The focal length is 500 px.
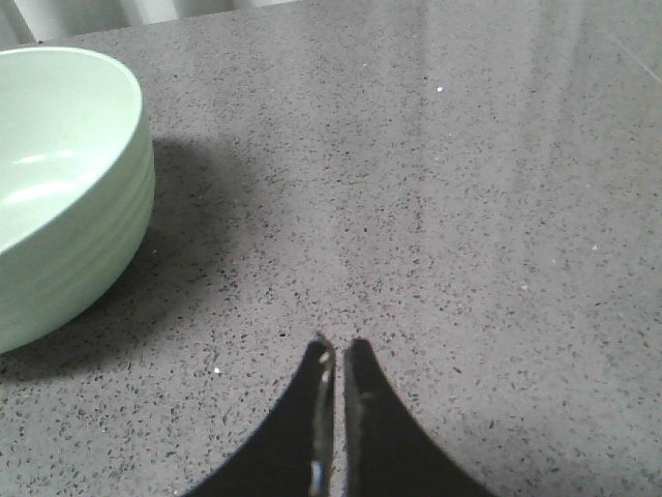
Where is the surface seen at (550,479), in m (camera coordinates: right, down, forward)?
(0.086, 0.096, 0.204)

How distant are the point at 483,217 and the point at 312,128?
153 millimetres

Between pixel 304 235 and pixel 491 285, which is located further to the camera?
pixel 304 235

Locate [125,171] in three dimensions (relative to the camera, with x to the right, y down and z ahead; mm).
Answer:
(-94, -30, 228)

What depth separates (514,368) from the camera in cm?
23.7

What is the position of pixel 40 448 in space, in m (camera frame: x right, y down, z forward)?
(-0.135, 0.097, 0.234)

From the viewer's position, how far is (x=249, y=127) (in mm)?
398

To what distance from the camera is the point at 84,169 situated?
0.338m

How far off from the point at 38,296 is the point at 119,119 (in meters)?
0.122

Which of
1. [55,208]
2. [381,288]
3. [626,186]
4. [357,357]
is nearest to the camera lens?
[357,357]

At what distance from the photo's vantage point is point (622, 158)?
12.87 inches

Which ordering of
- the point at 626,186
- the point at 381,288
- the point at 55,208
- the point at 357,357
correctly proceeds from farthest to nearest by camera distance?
the point at 55,208 > the point at 626,186 > the point at 381,288 > the point at 357,357

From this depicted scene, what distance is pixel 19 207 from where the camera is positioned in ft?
1.099

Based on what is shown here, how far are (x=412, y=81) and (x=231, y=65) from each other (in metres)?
0.171

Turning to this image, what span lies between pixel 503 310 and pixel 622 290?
0.200 feet

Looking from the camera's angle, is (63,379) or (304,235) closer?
(63,379)

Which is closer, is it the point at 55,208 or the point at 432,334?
the point at 432,334

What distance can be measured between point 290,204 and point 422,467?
27.3 centimetres

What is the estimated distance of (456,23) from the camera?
480 millimetres

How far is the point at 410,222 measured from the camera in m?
0.309

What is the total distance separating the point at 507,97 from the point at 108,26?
450mm

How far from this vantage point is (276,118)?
0.404 m

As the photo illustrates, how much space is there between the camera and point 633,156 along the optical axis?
327 mm
